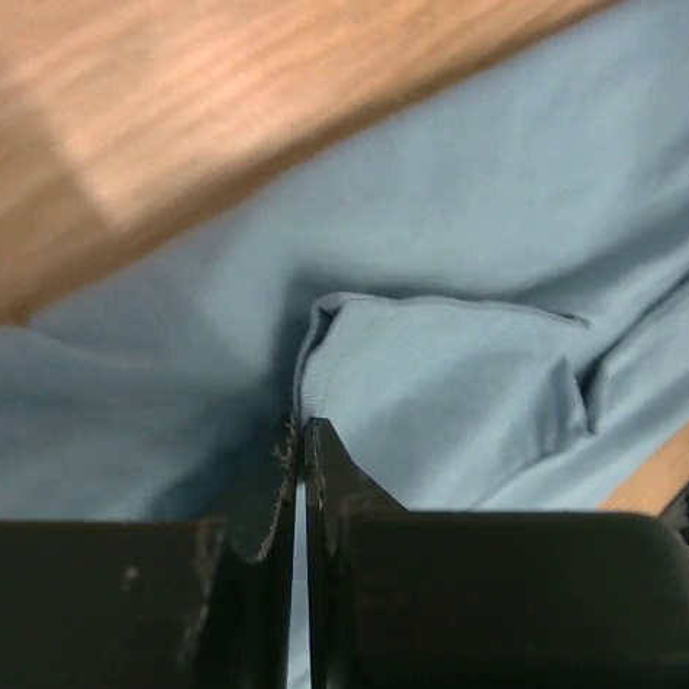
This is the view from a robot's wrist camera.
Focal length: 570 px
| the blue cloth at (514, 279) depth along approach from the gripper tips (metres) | 0.072 |
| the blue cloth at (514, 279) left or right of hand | right |
